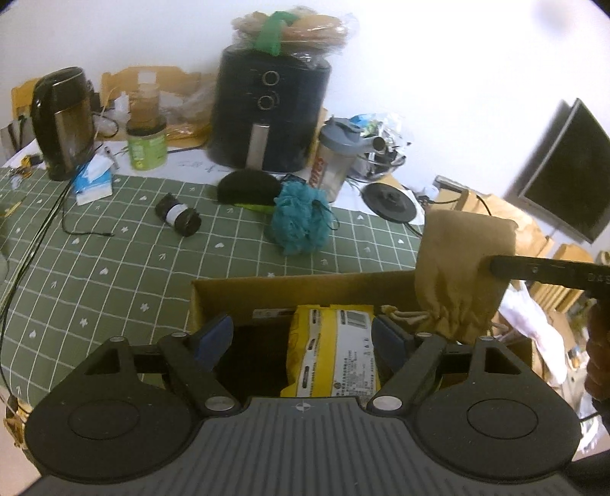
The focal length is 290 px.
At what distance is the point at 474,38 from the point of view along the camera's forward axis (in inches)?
23.36

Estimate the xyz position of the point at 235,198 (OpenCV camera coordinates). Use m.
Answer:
(-0.128, -0.104, 0.523)

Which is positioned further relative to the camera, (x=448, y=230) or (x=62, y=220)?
(x=62, y=220)

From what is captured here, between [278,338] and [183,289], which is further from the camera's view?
[183,289]

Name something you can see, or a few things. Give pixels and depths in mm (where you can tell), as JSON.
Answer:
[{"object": "yellow tissue pack", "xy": [336, 347], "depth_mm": 227}, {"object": "black lid", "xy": [389, 197], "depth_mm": 676}, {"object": "teal bath pouf", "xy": [301, 219], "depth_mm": 446}, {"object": "pouch", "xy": [461, 267], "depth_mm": 203}, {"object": "table", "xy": [95, 275], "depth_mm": 368}, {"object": "monitor", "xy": [564, 172]}]

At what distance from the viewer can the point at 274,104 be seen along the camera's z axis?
49.8 centimetres

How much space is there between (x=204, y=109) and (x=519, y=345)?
1066mm

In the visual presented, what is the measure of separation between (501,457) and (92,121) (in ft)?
2.63

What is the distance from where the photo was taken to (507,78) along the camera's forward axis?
662 mm

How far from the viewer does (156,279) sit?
1.304 feet

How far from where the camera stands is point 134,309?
355mm

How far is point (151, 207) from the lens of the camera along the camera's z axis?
49.2 cm

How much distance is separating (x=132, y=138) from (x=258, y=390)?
21.07 inches

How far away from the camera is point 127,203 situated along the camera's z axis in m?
0.48

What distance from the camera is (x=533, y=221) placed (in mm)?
616

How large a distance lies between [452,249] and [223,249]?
36.5 centimetres

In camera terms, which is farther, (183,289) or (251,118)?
(251,118)

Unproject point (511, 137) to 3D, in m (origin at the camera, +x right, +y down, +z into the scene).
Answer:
(0.823, -0.456, 0.823)
